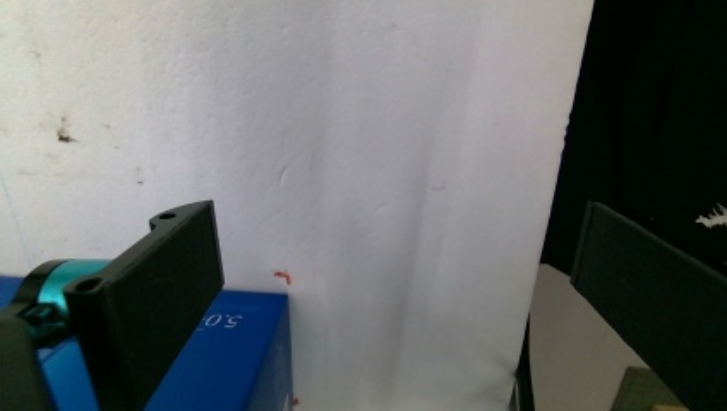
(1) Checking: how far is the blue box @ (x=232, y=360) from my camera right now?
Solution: 0.169m
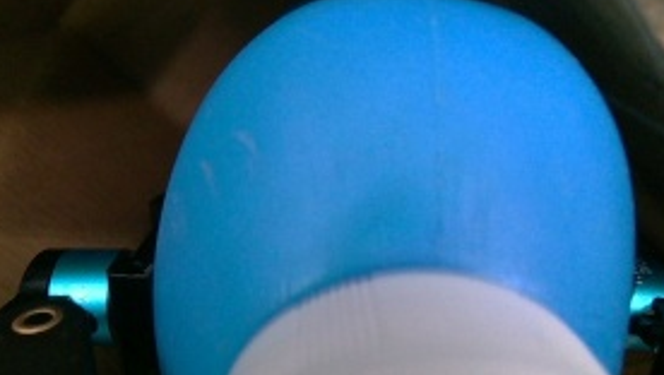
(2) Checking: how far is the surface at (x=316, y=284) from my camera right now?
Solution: 0.065m
